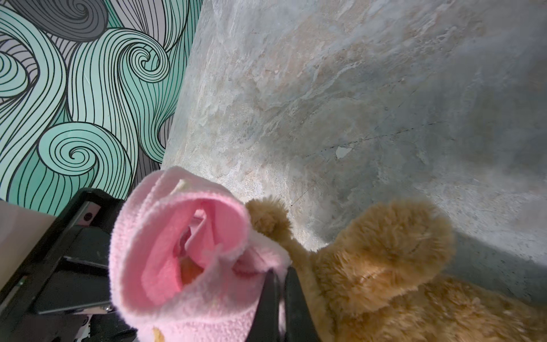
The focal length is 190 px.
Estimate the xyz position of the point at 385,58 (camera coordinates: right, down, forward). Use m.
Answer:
(0.125, -0.124, 0.232)

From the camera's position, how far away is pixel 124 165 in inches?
23.05

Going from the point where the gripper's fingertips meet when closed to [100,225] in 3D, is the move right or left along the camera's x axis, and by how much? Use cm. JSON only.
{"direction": "left", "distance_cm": 14.6}

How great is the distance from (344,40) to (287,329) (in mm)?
311

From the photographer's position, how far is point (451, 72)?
0.629 feet

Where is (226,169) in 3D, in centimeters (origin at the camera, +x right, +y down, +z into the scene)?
(-11.5, 0.3, 40.0)

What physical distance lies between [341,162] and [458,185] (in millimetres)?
114

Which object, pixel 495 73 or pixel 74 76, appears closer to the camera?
pixel 495 73

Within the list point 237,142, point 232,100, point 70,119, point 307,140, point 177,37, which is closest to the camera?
point 307,140

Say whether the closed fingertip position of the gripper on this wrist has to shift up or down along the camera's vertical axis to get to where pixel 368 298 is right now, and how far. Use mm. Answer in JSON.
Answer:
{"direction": "down", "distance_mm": 36}

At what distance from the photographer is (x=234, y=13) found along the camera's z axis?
1.489 feet

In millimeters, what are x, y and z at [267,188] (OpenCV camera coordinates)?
(-23, 32, 322)

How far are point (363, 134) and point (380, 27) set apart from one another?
0.13 meters

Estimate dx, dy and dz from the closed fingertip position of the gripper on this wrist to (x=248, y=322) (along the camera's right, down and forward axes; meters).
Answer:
(-0.015, 0.022, 0.002)

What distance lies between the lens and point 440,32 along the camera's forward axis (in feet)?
0.66

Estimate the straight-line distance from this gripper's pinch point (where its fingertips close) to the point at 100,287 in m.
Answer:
0.12

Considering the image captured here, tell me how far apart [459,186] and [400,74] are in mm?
127

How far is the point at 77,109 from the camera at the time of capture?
48.4cm

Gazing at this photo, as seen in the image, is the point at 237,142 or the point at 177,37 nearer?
the point at 237,142

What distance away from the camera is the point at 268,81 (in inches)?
13.90

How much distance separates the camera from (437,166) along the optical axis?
0.19m

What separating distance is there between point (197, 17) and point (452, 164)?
2.466 feet

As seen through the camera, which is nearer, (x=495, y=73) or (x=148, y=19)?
(x=495, y=73)

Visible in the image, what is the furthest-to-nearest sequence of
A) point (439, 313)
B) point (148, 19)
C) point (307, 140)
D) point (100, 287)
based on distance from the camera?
point (148, 19) > point (307, 140) > point (439, 313) > point (100, 287)

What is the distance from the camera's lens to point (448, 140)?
0.19 metres

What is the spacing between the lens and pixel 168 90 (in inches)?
24.09

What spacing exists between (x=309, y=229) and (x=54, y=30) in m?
0.67
